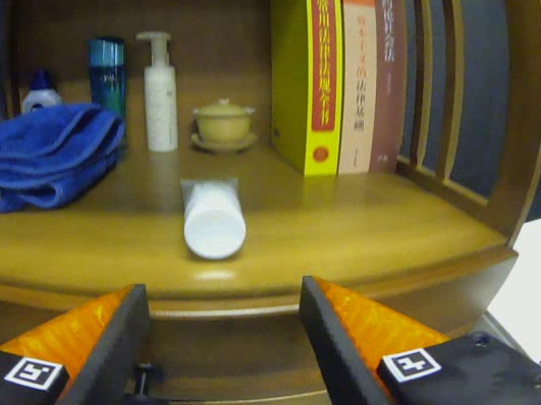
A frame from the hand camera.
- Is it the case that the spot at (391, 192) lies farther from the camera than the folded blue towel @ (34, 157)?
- Yes
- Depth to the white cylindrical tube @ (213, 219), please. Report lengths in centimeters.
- 19.2 centimeters
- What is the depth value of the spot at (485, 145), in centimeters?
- 61.8 centimeters
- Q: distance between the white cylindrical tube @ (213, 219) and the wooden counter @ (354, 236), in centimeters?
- 10.4 centimeters
